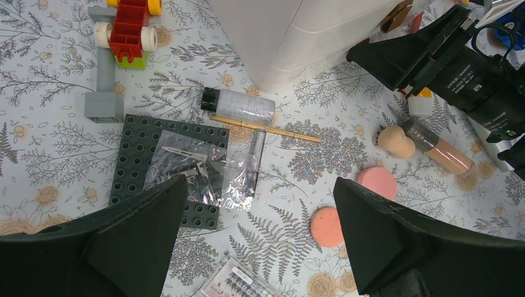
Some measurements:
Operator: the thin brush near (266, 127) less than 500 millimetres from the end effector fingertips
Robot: yes
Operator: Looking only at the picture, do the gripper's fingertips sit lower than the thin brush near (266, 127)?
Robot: Yes.
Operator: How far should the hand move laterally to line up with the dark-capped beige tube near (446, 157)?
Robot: Best guess: 267 millimetres to the right.
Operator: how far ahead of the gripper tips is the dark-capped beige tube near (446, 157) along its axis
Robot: 158 millimetres.
